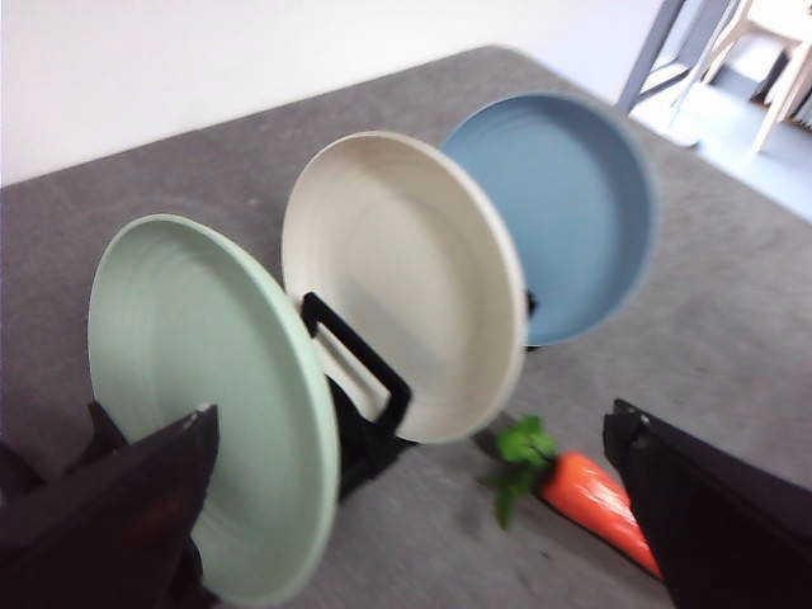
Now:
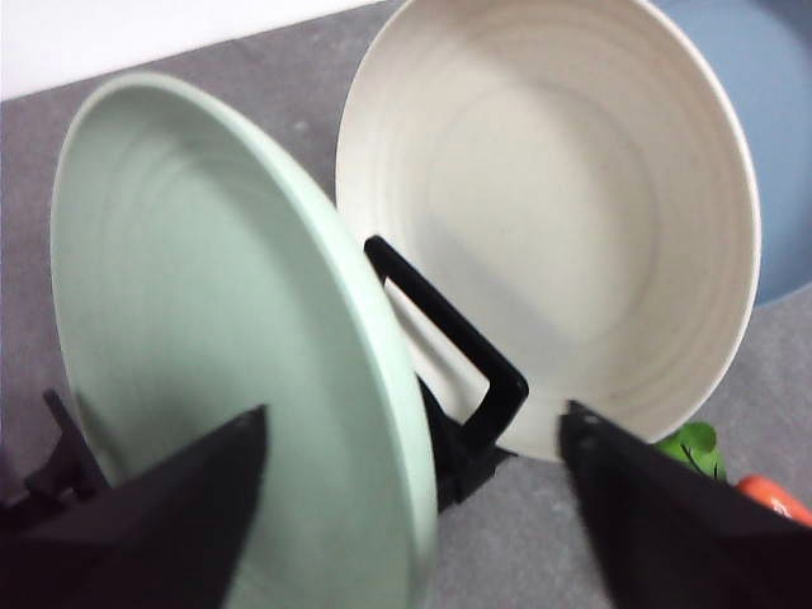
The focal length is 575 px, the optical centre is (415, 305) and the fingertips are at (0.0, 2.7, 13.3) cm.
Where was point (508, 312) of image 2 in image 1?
[402, 344]
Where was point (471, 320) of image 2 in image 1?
[375, 350]
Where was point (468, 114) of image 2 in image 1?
[369, 212]
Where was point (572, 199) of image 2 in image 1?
[434, 270]
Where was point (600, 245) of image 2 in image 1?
[453, 299]
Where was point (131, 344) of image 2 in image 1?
[145, 371]
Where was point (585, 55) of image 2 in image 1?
[431, 185]
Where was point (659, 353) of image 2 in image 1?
[487, 367]
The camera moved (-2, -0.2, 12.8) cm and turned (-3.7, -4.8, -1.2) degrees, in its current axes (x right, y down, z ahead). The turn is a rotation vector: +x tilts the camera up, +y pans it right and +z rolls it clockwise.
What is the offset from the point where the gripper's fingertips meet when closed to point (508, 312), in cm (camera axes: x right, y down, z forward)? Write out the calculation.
In image 1: (402, 344)
Lens distortion: small
With the camera's turn undone = (402, 344) rotated by (3.7, 4.8, 1.2) degrees = (450, 307)
Parallax in x = 450 - 508 = -58 px
Pixels from centre = 450 - 415 = 35 px
Depth = (focal length · move right - pixels from centre · move ahead) / parallax = (575 · (-2) - 35 · 12.8) / (-58) = (-1150 - 448) / (-58) = -1598 / (-58) = 27.6 cm
Right of the camera = (x - centre x) · depth / focal length = (508 - 415) · 27.6 / 575 = 4.5 cm
Down from the camera = (y - centre y) · depth / focal length = (312 - 305) · 27.6 / 575 = 0.3 cm
From the fingertips = (right, down, depth) - fingertips = (4.5, 0.3, 27.6) - (0.0, 2.7, 13.3) = (4.5, -2.4, 14.3) cm
If I closed now, would that point be between the fingertips? no
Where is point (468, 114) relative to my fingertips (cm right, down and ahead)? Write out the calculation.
In image 1: (369, 212)
Lens distortion: small
With the camera's turn undone = (369, 212) rotated by (3.7, 4.8, 1.2) degrees = (419, 173)
Parallax in y = 173 - 114 = 59 px
Pixels from centre = 173 - 305 = -132 px
Depth = (focal length · move down - pixels from centre · move ahead) / parallax = (575 · (-0.2) - (-132) · 12.8) / 59 = (-115 - (-1689.6)) / 59 = 1574.6 / 59 = 26.7 cm
Right of the camera = (x - centre x) · depth / focal length = (468 - 415) · 26.7 / 575 = 2.5 cm
Down from the camera = (y - centre y) · depth / focal length = (114 - 305) · 26.7 / 575 = -8.9 cm
From the fingertips = (right, down, depth) - fingertips = (2.5, -8.9, 26.7) - (0.0, 2.7, 13.3) = (2.5, -11.6, 13.4) cm
If I closed now, would that point be between the fingertips? no
